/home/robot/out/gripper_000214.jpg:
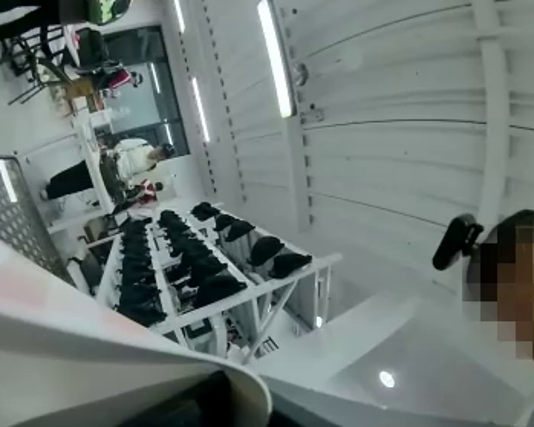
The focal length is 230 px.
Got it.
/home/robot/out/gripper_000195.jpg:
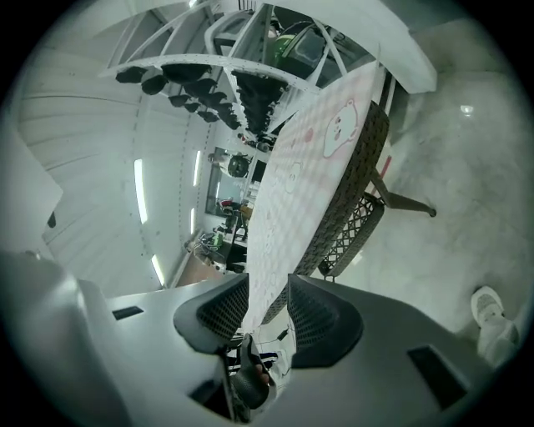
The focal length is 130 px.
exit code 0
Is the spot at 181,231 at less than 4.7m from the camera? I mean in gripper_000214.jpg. Yes.
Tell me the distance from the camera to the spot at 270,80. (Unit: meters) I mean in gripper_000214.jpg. 2.77
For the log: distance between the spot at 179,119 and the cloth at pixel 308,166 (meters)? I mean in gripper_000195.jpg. 3.80
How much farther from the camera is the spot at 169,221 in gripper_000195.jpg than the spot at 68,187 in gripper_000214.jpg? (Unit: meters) 1.42
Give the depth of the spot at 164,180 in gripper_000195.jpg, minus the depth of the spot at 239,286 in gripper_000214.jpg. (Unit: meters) 1.63
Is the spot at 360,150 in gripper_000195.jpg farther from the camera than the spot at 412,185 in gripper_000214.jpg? No.
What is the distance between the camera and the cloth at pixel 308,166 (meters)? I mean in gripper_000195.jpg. 0.23
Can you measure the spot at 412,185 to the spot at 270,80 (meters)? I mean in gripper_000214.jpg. 2.03
